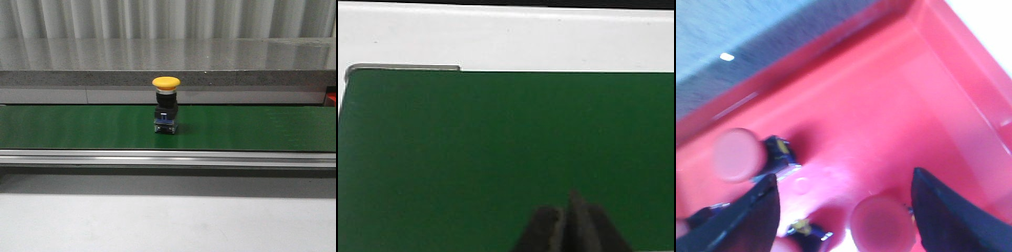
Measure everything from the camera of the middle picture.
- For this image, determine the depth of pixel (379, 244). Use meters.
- roughly 0.298 m
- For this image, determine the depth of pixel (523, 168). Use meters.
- roughly 0.333 m
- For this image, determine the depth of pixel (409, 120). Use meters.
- roughly 0.356 m
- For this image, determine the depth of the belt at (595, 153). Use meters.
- roughly 0.341 m
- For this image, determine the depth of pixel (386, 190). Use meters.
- roughly 0.321 m
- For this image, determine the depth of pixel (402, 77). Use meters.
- roughly 0.381 m
